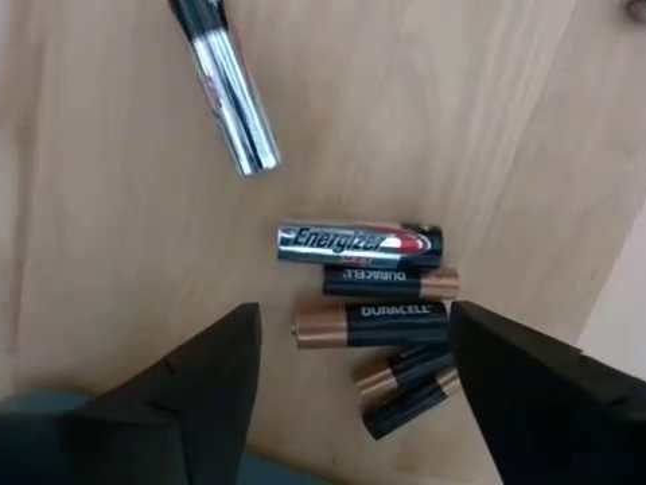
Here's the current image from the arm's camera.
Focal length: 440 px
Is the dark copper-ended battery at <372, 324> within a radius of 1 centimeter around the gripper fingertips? No.
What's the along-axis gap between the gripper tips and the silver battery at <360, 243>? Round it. 2 centimeters more.
